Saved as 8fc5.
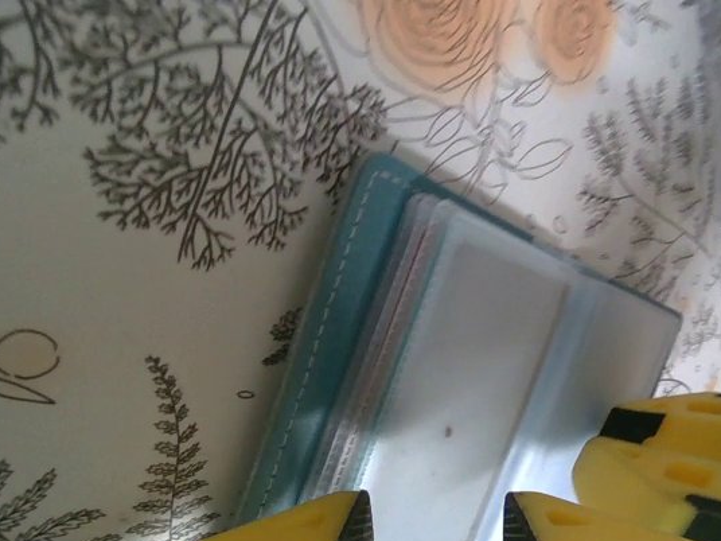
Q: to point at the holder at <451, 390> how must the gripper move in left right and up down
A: 0.3 cm to the right / 0.5 cm up
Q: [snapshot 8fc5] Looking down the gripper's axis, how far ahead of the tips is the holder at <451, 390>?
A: approx. 3.3 cm
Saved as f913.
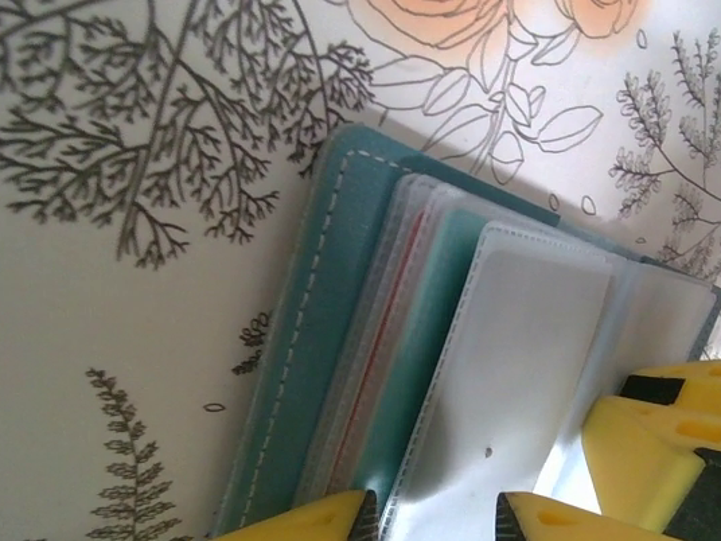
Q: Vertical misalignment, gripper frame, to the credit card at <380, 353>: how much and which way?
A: 2.8 cm up
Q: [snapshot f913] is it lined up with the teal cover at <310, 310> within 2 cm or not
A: no
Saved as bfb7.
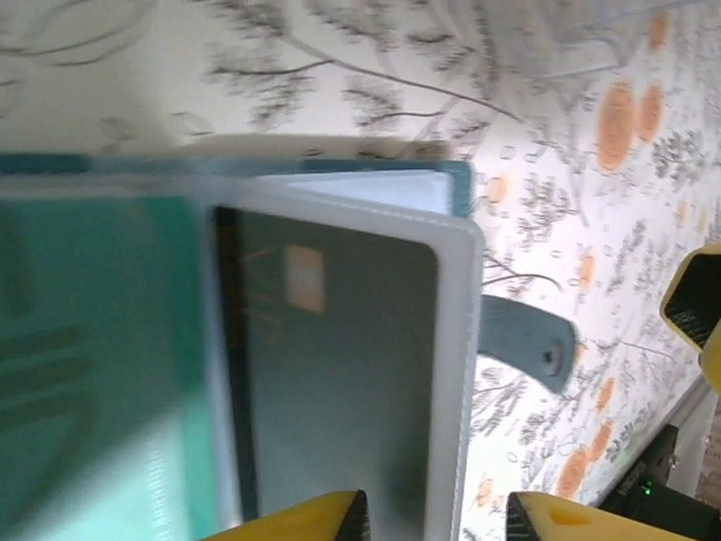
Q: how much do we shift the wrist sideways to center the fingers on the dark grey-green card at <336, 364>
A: 1.7 cm to the left
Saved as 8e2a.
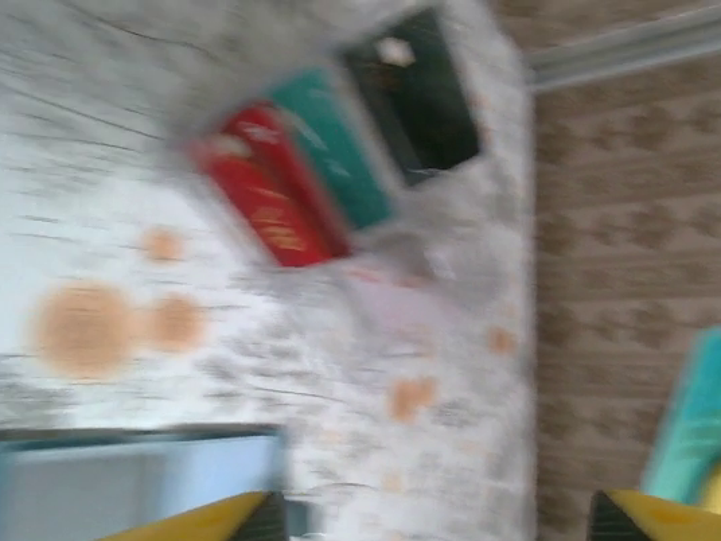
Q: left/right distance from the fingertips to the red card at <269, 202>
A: 8.5 cm to the left
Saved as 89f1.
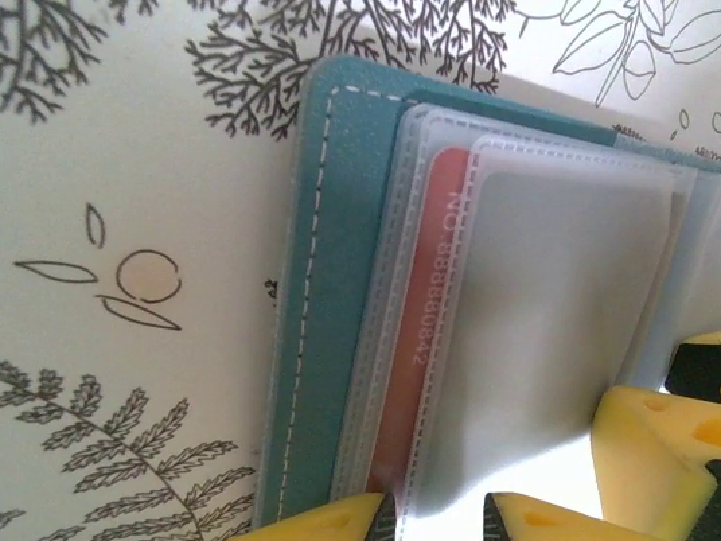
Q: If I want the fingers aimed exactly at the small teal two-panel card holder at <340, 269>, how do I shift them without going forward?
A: 1.4 cm to the left / 4.7 cm up
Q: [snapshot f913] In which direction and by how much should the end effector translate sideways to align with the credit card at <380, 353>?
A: 1.0 cm to the left
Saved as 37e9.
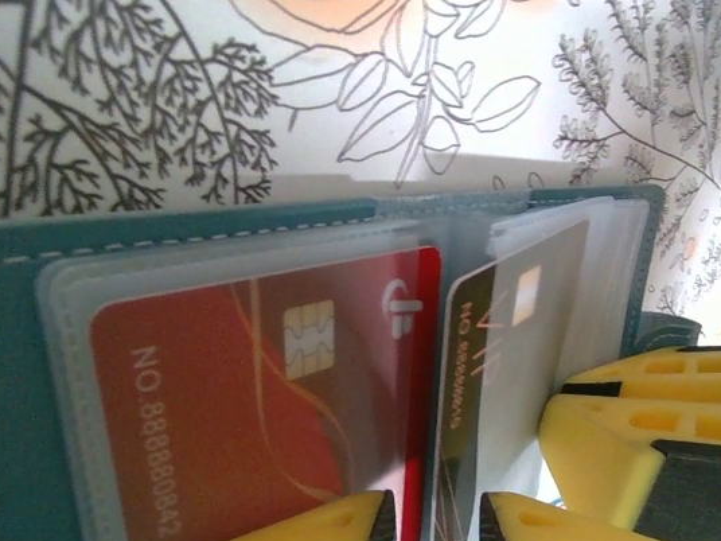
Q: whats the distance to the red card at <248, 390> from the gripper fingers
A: approx. 4.5 cm
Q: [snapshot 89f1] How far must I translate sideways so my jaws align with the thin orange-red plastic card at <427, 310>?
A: 0.2 cm to the left
